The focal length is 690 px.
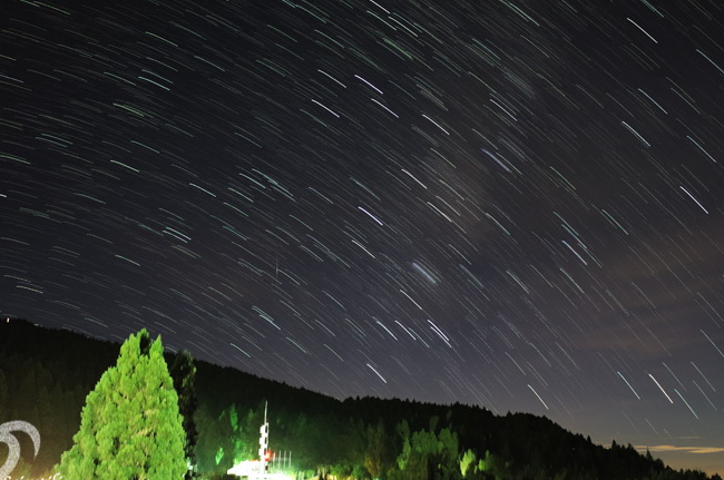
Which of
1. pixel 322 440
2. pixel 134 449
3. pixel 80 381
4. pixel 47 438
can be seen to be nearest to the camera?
pixel 134 449

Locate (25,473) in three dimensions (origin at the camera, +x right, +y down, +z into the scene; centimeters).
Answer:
(-1918, 1330, 4089)

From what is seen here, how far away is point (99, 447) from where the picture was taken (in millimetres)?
18103

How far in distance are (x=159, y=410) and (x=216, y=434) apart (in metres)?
46.0

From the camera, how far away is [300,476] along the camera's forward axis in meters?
65.8

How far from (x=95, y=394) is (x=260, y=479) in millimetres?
10890

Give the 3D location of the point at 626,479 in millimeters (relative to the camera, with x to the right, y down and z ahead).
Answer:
(29952, 27060, 78048)

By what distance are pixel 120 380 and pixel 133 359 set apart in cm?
63

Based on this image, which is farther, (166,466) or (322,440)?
(322,440)

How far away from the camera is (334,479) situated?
63.6 metres

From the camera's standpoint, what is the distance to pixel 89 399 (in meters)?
18.8

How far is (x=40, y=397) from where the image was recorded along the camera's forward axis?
49.4 metres

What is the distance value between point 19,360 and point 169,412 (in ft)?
154

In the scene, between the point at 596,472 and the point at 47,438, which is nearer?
the point at 47,438

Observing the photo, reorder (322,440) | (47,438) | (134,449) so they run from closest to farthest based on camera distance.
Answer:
(134,449), (47,438), (322,440)

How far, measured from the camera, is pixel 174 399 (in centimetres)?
1909

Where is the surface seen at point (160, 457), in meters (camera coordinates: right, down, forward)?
(-5.22, 5.65, 18.51)

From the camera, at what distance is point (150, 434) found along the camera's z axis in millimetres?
18563

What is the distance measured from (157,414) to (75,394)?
37668 mm

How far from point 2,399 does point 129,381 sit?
3452cm

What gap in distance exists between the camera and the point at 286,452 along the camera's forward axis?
71266mm

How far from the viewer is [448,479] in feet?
135

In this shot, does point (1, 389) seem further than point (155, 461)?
Yes
